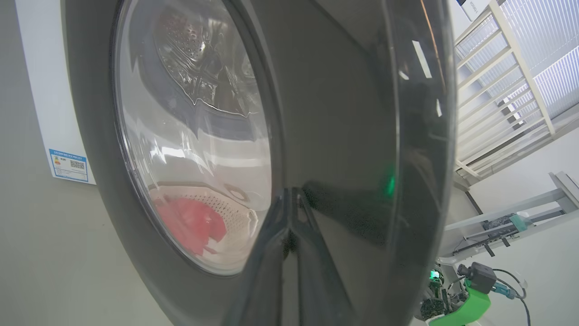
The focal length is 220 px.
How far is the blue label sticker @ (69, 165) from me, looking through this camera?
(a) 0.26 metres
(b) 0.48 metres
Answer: (b)
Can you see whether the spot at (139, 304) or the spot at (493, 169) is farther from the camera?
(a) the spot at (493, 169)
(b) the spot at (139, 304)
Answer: (a)
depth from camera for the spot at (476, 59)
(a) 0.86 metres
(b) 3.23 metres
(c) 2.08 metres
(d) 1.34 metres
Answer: (d)
